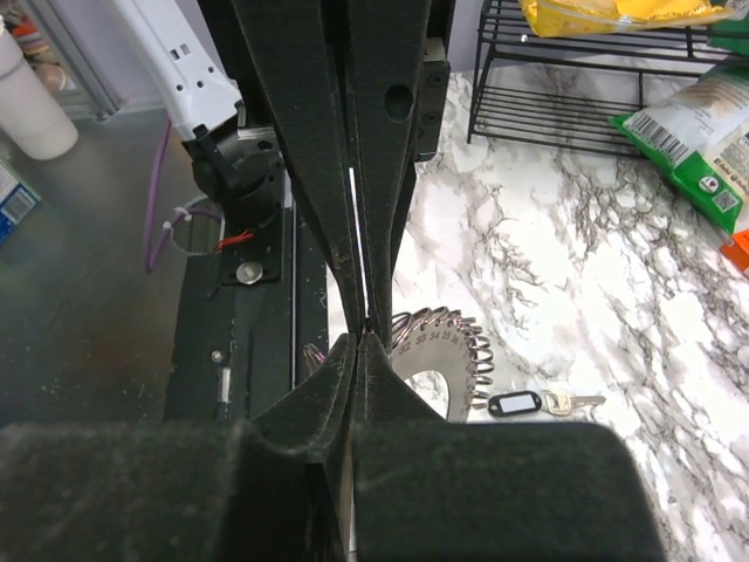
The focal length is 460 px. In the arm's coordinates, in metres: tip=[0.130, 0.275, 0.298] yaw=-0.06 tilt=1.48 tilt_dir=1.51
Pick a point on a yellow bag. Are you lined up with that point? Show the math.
Yellow bag: at (552, 18)
Where the gripper would land if it went straight down: (392, 500)
Gap right in the image ≈ 0.171 m
Gap up in the image ≈ 0.382 m
Image right, in the arm's axes = (cos(yaw), sin(yaw)) = (cos(-0.06), sin(-0.06)) = (0.998, -0.060)
Image up, in the arm's axes = (-sin(yaw), cos(yaw)) = (0.060, 0.998)
Move = gap right × image right + gap up × image up = 0.171 × (0.998, -0.060) + 0.382 × (0.060, 0.998) = (0.194, 0.371) m
Goal = tip + move = (0.130, 0.275) + (0.194, 0.371) = (0.324, 0.646) m
Length of the move = √(0.194² + 0.371²) = 0.419 m
Lined up (within 0.02 m)? 0.419 ≥ 0.02, so no
